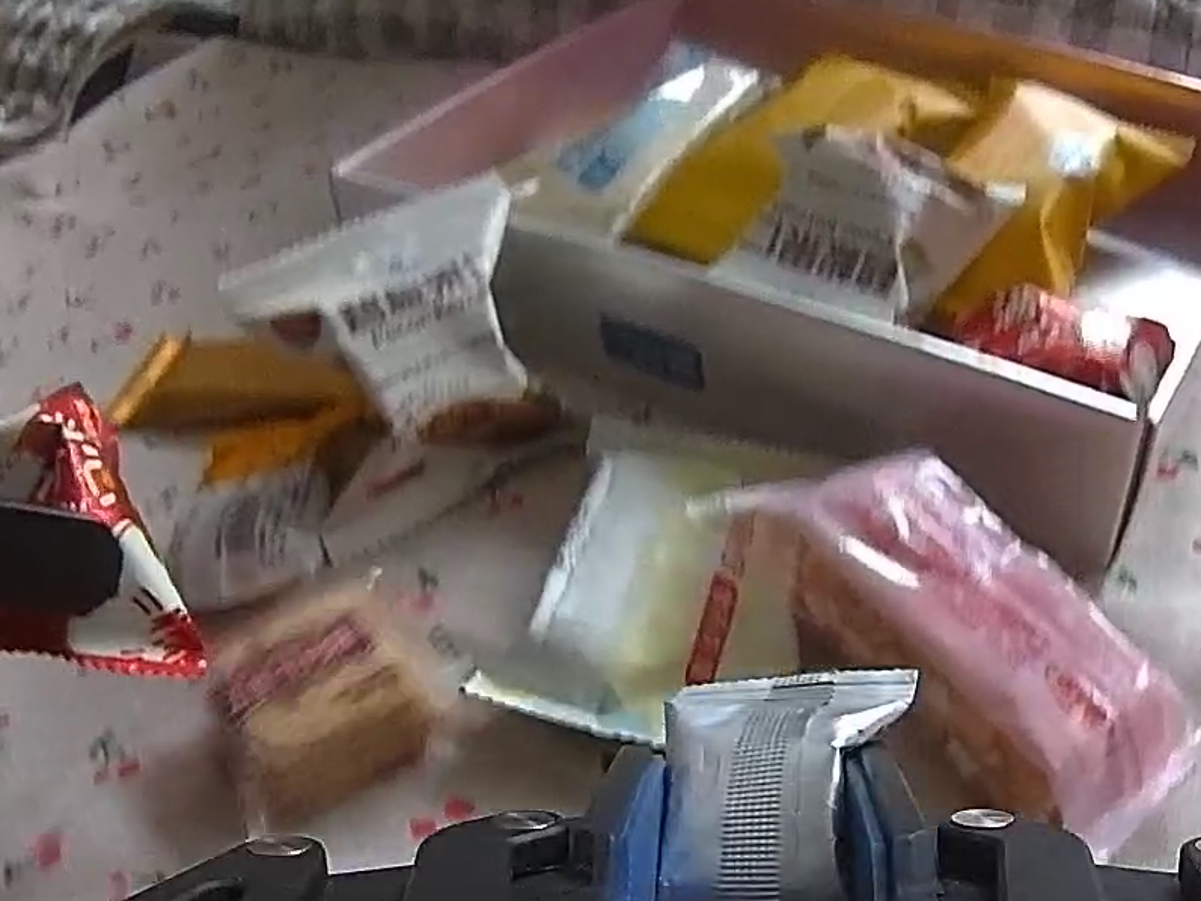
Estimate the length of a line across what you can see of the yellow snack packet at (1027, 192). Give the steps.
Actual size ≈ 4.8 cm
Endpoints: (964, 136), (1084, 243)
Size in the image = √((1084 − 964)² + (243 − 136)²) = 161 px
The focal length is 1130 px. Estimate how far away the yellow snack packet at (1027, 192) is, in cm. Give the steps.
Distance from the camera = focal length × actual size ÷ size in the image = 1130 × 4.8 ÷ 161 = 33.7 cm
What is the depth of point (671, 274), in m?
0.266
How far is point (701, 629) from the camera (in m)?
0.228
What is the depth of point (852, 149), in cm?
27.6
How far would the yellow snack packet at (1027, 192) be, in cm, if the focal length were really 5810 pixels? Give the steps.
Distance from the camera = focal length × actual size ÷ size in the image = 5810 × 4.8 ÷ 161 = 173.2 cm
